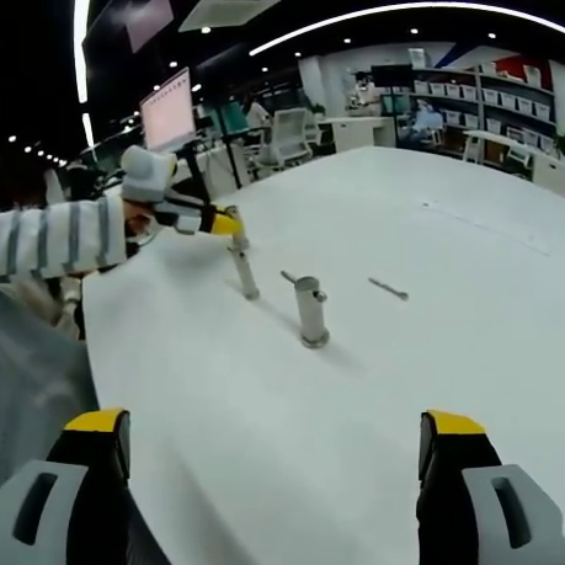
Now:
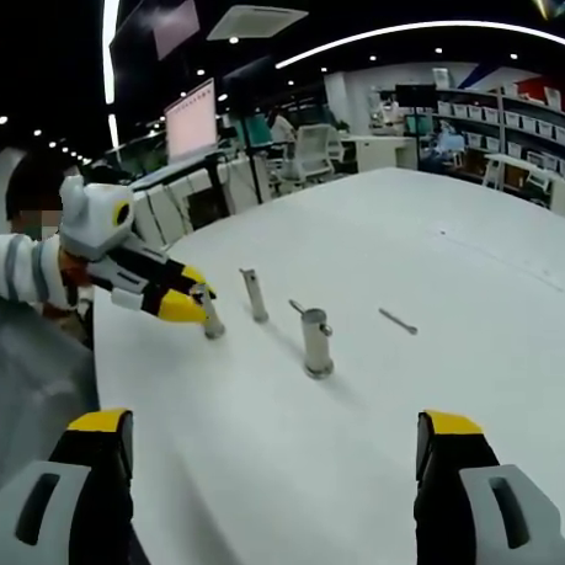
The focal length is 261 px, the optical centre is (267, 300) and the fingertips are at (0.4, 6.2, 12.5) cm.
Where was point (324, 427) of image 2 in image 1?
[325, 396]
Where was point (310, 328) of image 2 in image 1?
[304, 295]
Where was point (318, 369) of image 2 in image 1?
[314, 339]
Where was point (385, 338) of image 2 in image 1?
[377, 304]
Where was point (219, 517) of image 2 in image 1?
[223, 510]
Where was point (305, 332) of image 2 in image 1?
[299, 301]
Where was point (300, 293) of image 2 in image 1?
[291, 265]
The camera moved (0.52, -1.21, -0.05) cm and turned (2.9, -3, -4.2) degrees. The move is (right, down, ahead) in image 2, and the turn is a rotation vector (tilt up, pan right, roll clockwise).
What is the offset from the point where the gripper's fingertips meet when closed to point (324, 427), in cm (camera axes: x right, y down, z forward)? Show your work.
Same point in image 1: (325, 396)
Lens distortion: too large to triangulate
Depth ≈ 18.2 cm
Right of the camera ≈ 4.4 cm
Down from the camera ≈ 9.9 cm
Offset = (right, down, depth) − fingertips = (4.4, 9.9, 18.2) − (0.4, 6.2, 12.5) = (4.0, 3.7, 5.7) cm
Between the fingers? no
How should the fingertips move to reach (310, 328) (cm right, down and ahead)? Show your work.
Same point in image 1: (304, 295)
Lens distortion: small
With the camera's turn undone = (304, 295) rotated by (-2.9, 3, 4.2) degrees = (318, 311)
Parallax in y = 311 − 328 = -17 px
Pixels from centre = 311 − 300 = 11 px
Depth = (focal length × move down − pixels from centre × move ahead) ÷ parallax = (261 × (-1.21) − 11 × (-0.05)) ÷ (-17) = (-315.81 − (-0.55)) ÷ (-17) = -315.26 ÷ (-17) = 18.5 cm
Right of the camera = (x − centre x) × depth ÷ focal length = (310 − 267) × 18.5 ÷ 261 = 3.0 cm
Down from the camera = (y − centre y) × depth ÷ focal length = (328 − 300) × 18.5 ÷ 261 = 2.0 cm
Offset = (right, down, depth) − fingertips = (3.0, 2.0, 18.5) − (0.4, 6.2, 12.5) = (2.6, -4.2, 6.0) cm
Between the fingers? no
